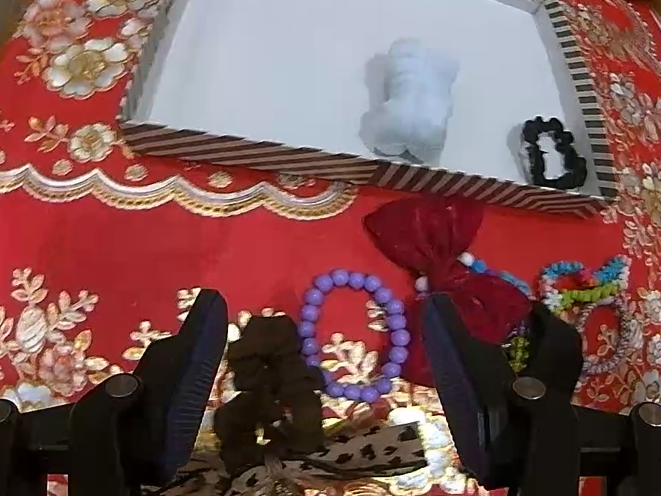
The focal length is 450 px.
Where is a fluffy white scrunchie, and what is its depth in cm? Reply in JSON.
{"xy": [421, 75], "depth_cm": 26.7}
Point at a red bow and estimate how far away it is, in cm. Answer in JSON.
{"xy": [421, 235], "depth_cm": 24.5}
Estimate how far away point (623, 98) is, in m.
0.371
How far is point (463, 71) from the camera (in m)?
0.329
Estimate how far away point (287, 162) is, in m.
0.248
